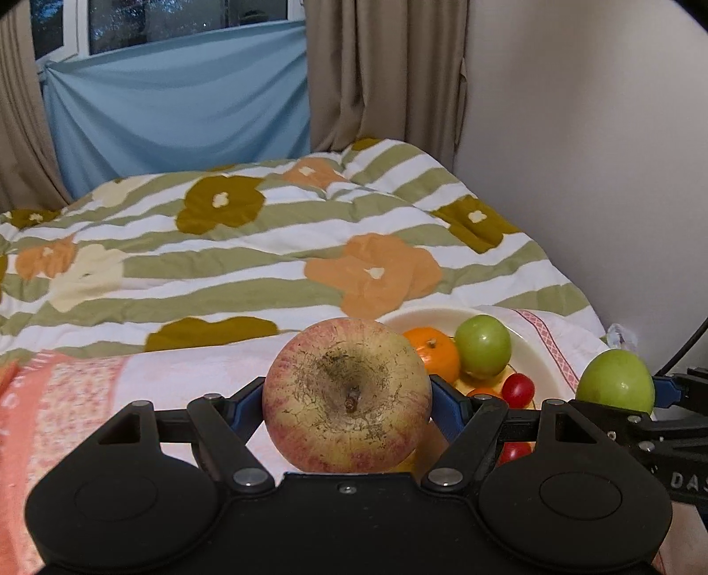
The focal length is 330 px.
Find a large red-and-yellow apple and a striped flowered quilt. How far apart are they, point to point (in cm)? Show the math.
Large red-and-yellow apple: pixel (348, 394), depth: about 11.8 cm
Striped flowered quilt: pixel (225, 254), depth: about 69.1 cm
Offset in the image plane: about 31.1 cm
Depth offset = 69.1 - 11.8 = 57.3 cm
Straight-line distance = sqrt(offset in the image plane^2 + depth offset^2) = sqrt(31.1^2 + 57.3^2) = 65.2 cm
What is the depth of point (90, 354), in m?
0.506
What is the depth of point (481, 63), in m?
0.931
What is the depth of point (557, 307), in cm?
58.1
